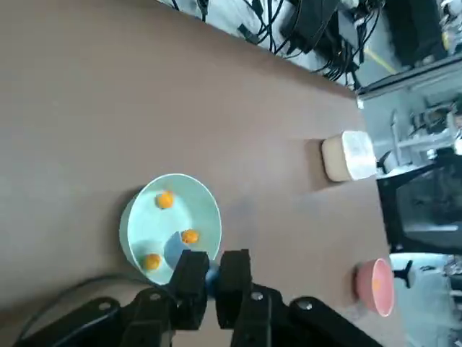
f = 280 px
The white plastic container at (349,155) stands 3.0 inches high.
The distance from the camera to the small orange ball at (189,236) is 13.7 inches.
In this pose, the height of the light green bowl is 1.8 inches.
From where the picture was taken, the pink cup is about 29.2 inches away.
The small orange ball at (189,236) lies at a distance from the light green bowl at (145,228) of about 2.2 inches.
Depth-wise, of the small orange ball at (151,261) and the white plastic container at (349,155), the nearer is the small orange ball.
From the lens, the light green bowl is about 12.5 inches away.
